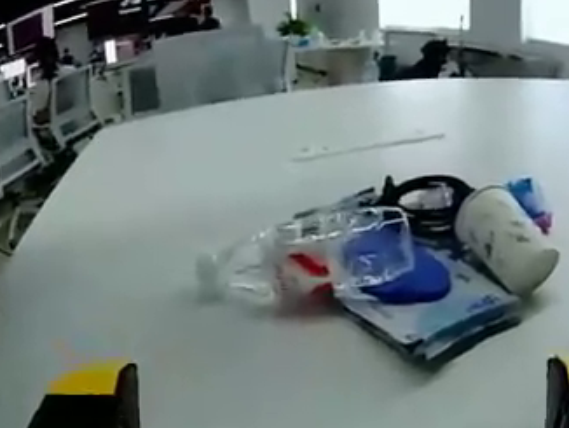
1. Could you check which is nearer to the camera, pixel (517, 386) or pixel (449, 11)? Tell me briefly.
Pixel (517, 386) sits closer.
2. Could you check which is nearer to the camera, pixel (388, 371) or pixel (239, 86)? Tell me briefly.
Pixel (388, 371) sits closer.
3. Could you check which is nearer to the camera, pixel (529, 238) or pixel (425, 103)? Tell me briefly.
Pixel (529, 238) sits closer.
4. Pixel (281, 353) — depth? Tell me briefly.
Roughly 0.250 meters from the viewpoint.
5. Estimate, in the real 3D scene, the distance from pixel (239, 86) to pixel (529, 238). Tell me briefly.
Estimated: 1.220 meters.
